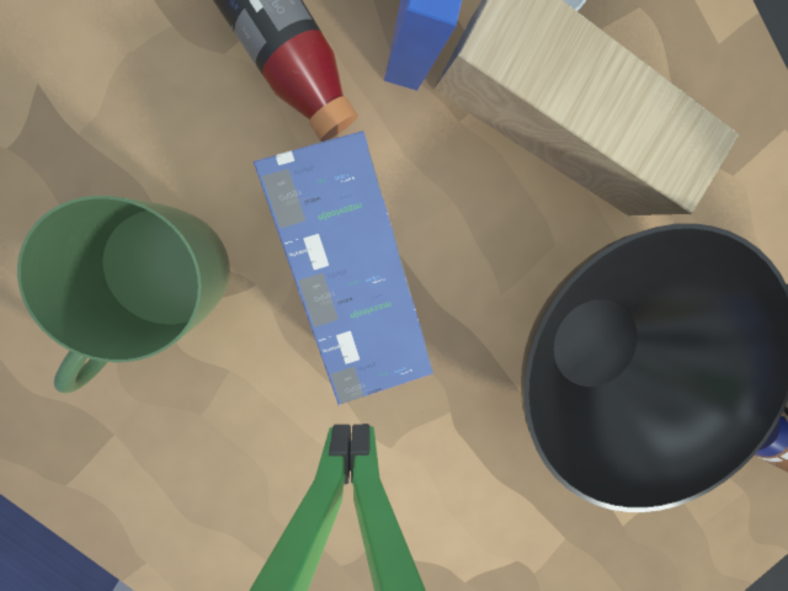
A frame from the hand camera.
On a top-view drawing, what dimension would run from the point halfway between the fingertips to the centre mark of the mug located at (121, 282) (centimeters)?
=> 13.5
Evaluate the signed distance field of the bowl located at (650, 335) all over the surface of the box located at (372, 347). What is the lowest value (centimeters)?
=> 6.1
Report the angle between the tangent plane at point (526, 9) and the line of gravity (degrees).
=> 90
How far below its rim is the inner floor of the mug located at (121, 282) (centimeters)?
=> 7.0
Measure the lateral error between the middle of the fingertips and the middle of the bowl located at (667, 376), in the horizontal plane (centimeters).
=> 21.3
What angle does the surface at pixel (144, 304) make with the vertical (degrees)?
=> 90
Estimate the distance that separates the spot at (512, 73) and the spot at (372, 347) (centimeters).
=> 18.1
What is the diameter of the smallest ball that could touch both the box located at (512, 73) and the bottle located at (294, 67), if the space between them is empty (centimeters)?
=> 6.1
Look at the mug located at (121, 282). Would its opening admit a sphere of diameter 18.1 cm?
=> No.
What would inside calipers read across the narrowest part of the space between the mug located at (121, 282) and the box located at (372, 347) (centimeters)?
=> 4.8
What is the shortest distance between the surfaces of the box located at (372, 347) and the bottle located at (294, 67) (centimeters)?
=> 1.3
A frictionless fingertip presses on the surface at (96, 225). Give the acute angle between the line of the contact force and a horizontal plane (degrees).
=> 3
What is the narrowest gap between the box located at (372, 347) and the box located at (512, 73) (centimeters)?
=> 7.4
